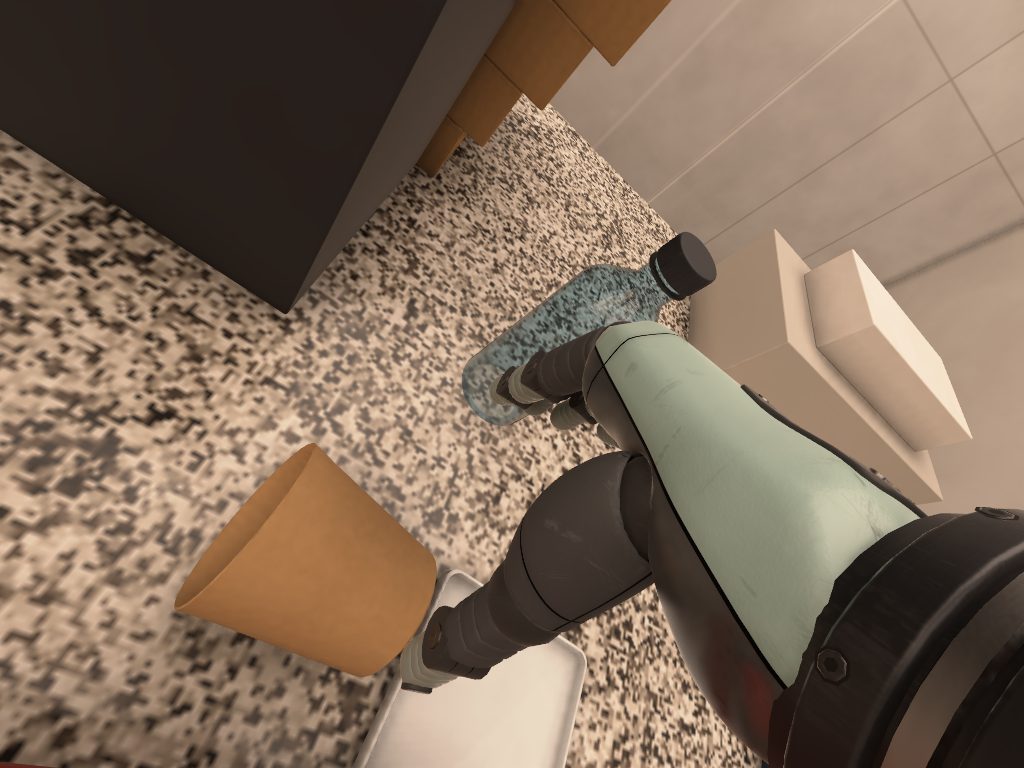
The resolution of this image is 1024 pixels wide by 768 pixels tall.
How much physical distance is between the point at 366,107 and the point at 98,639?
25.8 centimetres

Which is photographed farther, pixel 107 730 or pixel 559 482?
pixel 107 730

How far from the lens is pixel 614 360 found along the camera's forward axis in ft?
0.407

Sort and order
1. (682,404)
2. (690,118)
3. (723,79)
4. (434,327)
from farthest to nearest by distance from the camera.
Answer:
(690,118), (723,79), (434,327), (682,404)

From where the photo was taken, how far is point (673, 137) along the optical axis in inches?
66.28

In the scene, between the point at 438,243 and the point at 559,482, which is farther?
the point at 438,243

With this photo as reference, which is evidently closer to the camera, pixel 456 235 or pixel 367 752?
pixel 367 752

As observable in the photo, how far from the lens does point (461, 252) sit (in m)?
0.443

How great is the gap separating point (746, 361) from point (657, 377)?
1.592ft

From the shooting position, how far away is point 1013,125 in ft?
4.616

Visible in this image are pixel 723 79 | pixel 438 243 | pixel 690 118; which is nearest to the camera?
pixel 438 243

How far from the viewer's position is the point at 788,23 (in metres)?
1.373

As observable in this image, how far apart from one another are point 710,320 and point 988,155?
162.0 cm

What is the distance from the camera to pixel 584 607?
4.07 inches

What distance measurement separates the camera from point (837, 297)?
559 mm

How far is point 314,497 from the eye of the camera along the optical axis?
20.6 cm

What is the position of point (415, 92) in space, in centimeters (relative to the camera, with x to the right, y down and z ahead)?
(-4.4, -13.2, 21.5)

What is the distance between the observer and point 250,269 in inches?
11.44

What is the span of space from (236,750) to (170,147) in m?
0.294

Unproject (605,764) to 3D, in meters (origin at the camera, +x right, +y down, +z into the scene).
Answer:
(0.066, 0.268, 0.332)

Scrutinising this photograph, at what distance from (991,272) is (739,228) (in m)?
0.796

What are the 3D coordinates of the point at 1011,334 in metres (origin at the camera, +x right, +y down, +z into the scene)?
(1.506, -0.149, 1.424)

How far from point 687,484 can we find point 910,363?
612 mm
